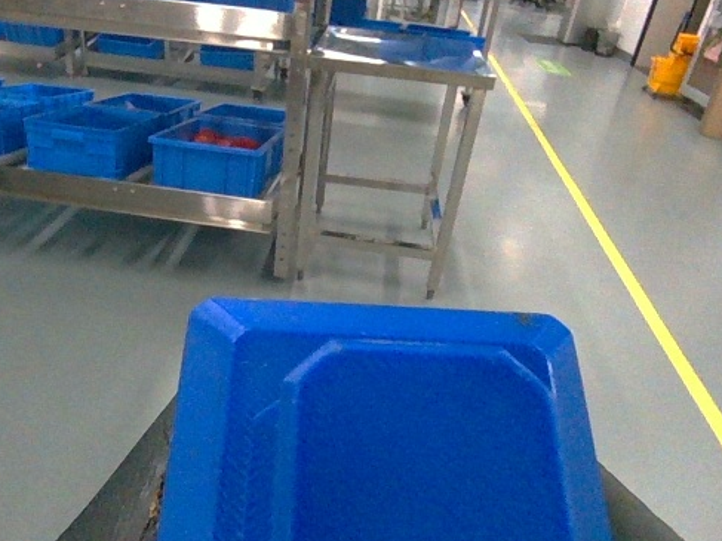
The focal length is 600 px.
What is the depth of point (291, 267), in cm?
213.1
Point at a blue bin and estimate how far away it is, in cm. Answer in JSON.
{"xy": [408, 443], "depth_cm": 6.5}
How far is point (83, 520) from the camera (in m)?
0.067
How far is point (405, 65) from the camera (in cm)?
173.7
